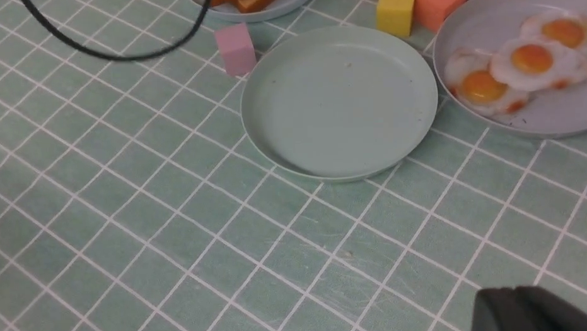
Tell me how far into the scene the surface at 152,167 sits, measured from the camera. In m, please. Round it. 0.55 m.
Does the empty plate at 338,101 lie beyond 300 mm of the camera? Yep.
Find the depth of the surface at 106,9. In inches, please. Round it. 27 in.
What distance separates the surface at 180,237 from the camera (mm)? 505 mm.
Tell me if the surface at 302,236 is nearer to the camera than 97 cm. Yep.
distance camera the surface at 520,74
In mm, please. 546 mm.
